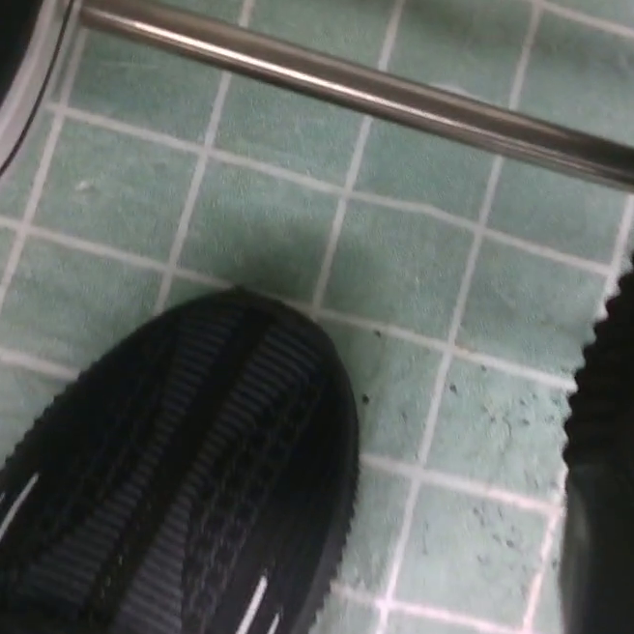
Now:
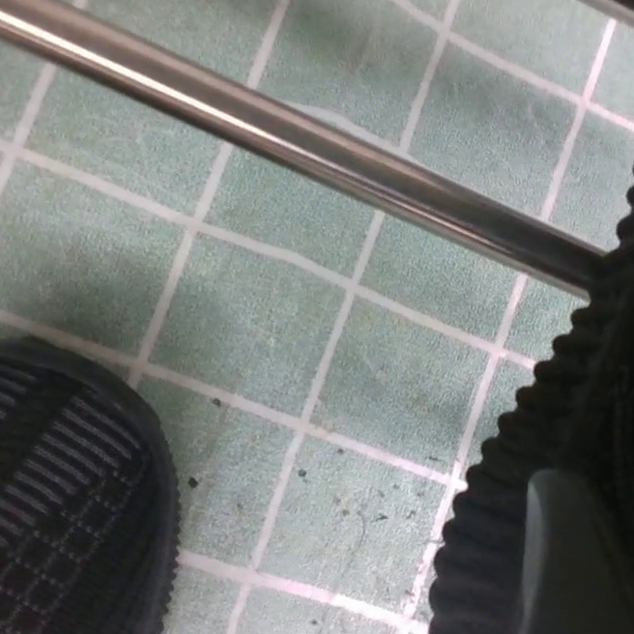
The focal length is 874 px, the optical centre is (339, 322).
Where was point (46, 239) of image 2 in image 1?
[234, 217]
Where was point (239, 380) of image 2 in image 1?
[393, 314]
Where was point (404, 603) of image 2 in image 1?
[551, 493]
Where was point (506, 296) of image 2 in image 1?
[618, 224]
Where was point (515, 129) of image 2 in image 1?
[611, 77]
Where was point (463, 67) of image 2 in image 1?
[558, 29]
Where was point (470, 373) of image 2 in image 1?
[590, 294]
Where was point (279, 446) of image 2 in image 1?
[432, 365]
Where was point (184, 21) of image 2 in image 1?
[322, 31]
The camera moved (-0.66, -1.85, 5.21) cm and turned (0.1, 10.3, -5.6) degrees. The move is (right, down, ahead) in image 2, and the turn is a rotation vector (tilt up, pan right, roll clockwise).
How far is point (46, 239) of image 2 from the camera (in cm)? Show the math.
Same point in image 1: (234, 217)
Lens distortion: small
Corrected for the turn = (234, 217) rotated by (-0.1, -10.3, 5.6) degrees = (81, 197)
Shift in y = 197 - 239 = -42 px
Pixels from centre = 197 - 322 = -125 px
Depth = (focal length * move down - pixels from centre * move ahead) / shift = (874 * (-1.85) - (-125) * 5.21) / (-42) = (-1616.9 - (-651.25)) / (-42) = -965.65 / (-42) = 23.0 cm
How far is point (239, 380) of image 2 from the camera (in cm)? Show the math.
Same point in image 1: (393, 314)
Lens distortion: small
Corrected for the turn = (393, 314) rotated by (-0.1, -10.3, 5.6) degrees = (236, 313)
Shift in y = 313 - 380 = -67 px
Pixels from centre = 313 - 322 = -9 px
Depth = (focal length * move down - pixels from centre * move ahead) / shift = (874 * (-1.85) - (-9) * 5.21) / (-67) = (-1616.9 - (-46.89)) / (-67) = -1570.01 / (-67) = 23.4 cm
